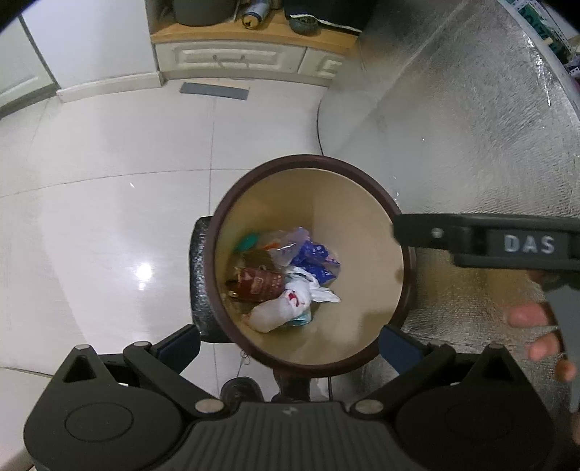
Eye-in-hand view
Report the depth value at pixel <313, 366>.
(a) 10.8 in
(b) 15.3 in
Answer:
a
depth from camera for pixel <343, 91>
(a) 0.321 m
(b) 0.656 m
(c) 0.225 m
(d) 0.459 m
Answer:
b
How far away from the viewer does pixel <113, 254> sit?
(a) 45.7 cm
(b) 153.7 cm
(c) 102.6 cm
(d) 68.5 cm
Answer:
d
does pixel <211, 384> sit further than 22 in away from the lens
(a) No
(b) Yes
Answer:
b
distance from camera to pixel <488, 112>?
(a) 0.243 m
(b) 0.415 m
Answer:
a
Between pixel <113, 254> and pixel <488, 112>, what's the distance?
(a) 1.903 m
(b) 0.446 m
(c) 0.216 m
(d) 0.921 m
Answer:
d
